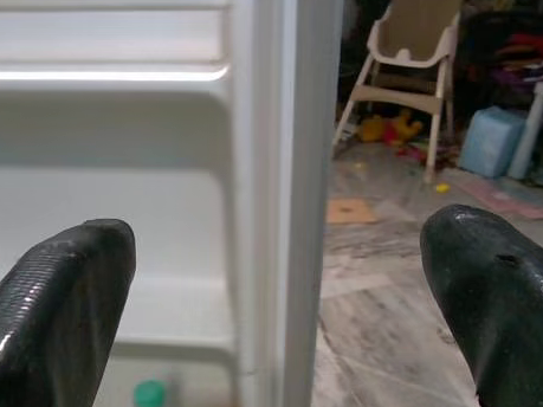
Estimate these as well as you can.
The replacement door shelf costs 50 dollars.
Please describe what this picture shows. The picture shows two dark gripper fingers in front of a white, shelved panel resembling the inside of a refrigerator door, with a cluttered room in the background.
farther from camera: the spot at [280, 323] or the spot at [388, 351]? The spot at [388, 351].
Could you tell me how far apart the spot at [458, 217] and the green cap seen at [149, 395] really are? Around 41.5 cm.
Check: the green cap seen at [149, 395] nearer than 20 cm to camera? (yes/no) No.
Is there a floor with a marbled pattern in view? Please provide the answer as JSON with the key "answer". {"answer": "yes"}
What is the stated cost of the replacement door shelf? 50 dollars
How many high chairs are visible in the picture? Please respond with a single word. One
